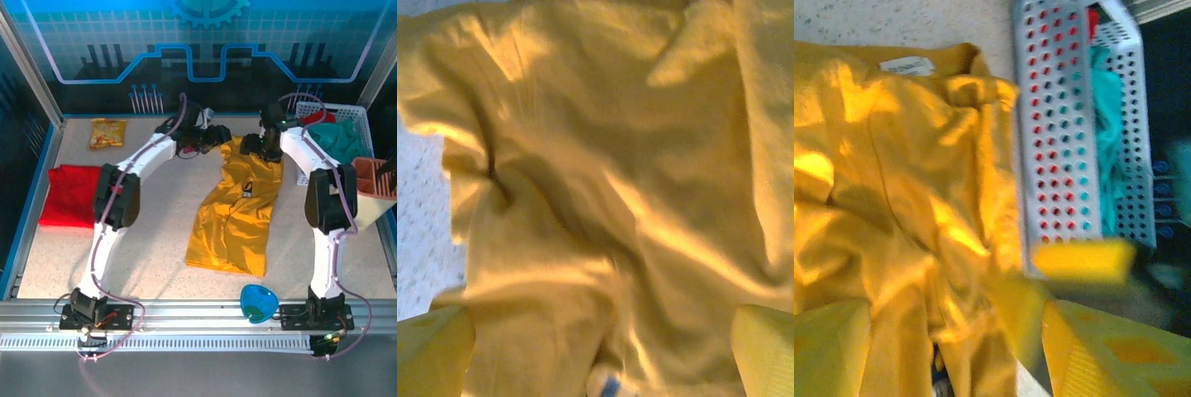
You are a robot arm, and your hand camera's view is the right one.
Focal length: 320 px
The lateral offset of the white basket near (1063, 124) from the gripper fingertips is 11 cm to the right.
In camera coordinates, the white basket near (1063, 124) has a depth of 32 cm.
